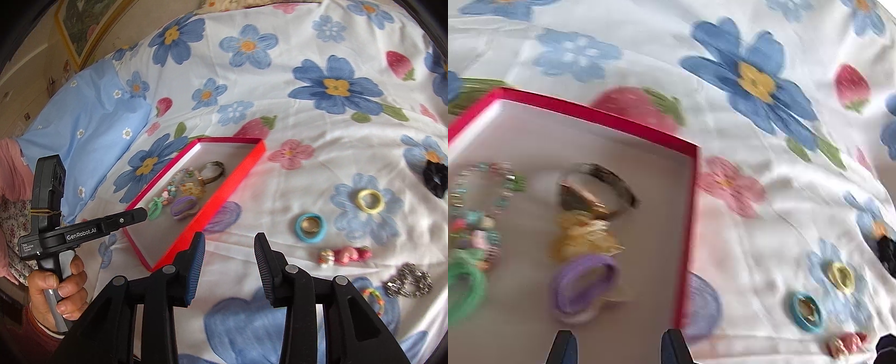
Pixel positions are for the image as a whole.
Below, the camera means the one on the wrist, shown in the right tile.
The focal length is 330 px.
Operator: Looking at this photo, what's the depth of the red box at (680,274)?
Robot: The depth is 21.5 cm.
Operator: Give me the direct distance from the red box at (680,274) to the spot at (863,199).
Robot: Straight line: 44.9 cm.
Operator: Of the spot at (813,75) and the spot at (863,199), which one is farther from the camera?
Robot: The spot at (813,75) is the farther one.
